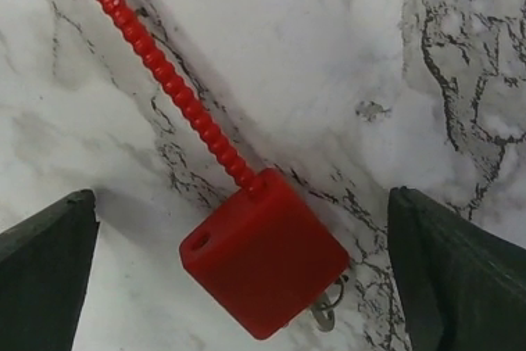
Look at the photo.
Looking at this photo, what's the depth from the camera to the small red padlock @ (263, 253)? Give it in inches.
Estimated at 5.4 in.
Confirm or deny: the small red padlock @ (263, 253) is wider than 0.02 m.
Yep
